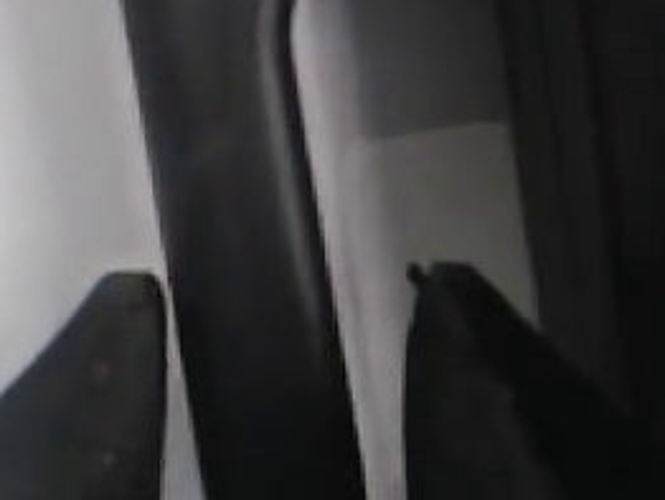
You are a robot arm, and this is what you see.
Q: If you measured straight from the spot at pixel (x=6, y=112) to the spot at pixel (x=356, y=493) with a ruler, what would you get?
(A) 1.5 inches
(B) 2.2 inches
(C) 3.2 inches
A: B
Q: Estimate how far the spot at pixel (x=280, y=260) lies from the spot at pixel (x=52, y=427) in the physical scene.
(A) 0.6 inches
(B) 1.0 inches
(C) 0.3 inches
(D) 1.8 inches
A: B
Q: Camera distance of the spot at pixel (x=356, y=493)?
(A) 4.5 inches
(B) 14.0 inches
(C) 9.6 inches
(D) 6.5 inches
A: A
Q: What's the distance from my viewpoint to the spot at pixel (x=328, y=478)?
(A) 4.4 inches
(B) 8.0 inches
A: A
